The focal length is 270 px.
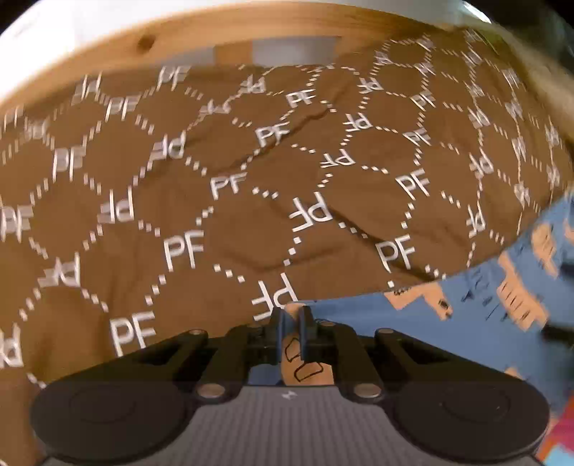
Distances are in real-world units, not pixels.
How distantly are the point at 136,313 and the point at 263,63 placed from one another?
1.115 ft

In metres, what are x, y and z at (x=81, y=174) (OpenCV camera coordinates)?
(-0.189, -0.066, 0.181)

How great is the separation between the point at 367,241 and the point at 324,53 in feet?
1.05

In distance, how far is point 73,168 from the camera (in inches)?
6.95

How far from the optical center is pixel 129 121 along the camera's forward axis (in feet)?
0.69

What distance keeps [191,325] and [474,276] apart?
0.23m

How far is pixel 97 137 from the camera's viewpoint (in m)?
0.19

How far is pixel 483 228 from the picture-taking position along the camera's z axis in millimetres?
217

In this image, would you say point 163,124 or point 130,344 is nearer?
point 130,344

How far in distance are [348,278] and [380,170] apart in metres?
0.11

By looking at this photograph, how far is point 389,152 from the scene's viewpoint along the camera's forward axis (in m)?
0.24

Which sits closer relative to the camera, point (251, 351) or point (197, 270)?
point (251, 351)

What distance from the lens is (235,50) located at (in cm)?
27.0

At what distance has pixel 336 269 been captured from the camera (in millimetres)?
198

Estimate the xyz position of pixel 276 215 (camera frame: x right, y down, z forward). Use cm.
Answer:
(-1.1, -2.5, 21.2)

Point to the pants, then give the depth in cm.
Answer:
(466,315), 17.8 cm

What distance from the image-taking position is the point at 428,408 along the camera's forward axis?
4.8cm
